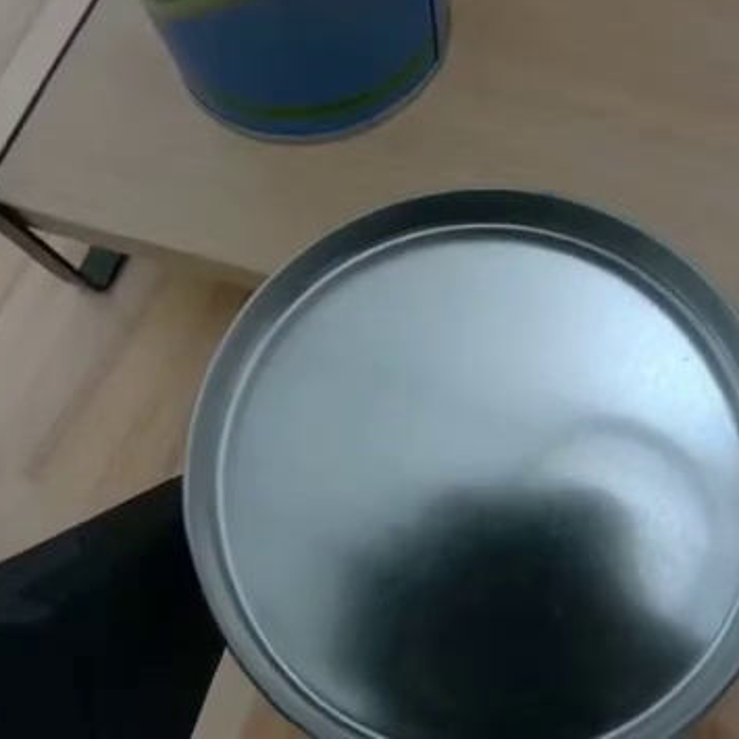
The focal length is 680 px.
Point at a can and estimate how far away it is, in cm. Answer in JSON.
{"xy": [302, 61], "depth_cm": 13.8}
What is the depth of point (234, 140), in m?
0.160
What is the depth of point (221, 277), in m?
0.156
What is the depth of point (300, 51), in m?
0.135
